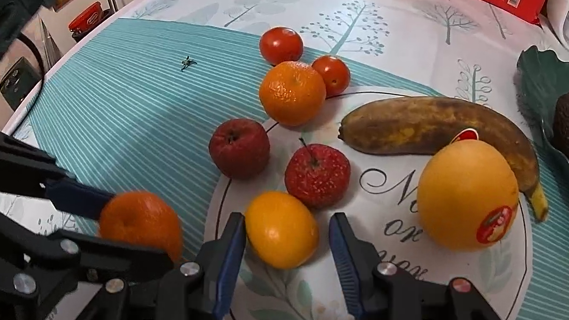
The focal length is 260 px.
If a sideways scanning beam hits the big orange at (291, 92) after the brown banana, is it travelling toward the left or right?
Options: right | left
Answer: left
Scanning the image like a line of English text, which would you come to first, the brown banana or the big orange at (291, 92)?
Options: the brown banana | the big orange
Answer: the big orange
